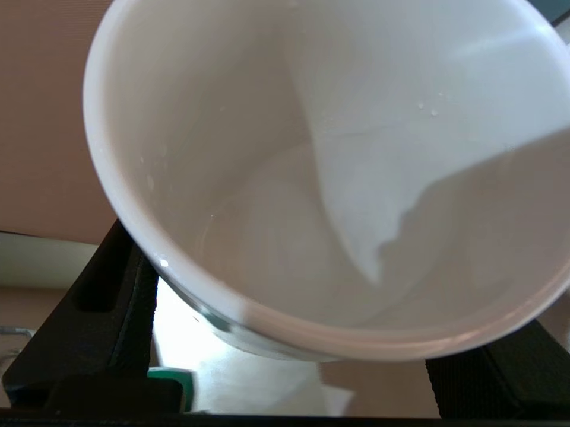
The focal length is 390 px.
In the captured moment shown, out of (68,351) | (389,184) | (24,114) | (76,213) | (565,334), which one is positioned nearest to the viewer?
(68,351)

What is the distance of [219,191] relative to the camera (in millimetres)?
143

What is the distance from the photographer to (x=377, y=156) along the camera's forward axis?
12.6 centimetres

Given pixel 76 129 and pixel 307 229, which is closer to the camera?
pixel 307 229

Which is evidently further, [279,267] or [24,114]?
[24,114]

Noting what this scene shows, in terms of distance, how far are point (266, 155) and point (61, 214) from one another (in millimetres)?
301

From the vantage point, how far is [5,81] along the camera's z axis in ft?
0.829

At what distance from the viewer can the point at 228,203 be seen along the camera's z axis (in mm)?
147

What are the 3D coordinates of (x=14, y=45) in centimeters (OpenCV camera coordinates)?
(-17.9, -11.2, 24.0)

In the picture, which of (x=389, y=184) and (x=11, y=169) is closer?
(x=389, y=184)

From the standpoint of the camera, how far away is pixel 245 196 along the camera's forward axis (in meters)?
0.148

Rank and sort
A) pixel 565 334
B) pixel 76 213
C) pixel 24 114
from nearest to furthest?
pixel 565 334, pixel 24 114, pixel 76 213

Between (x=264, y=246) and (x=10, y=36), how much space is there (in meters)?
0.233

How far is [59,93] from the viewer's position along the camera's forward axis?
0.274m

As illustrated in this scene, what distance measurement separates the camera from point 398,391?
0.225m

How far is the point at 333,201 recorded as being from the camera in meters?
0.141

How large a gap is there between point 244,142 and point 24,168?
10.59 inches

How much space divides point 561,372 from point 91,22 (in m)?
0.295

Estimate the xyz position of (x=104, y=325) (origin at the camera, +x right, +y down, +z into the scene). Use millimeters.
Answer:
(-34, 21, 69)

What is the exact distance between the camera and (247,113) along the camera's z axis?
0.123 meters

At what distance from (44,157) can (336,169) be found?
0.279 meters

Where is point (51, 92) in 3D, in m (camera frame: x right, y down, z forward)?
(-0.174, -0.090, 0.272)

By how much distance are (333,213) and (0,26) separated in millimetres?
247
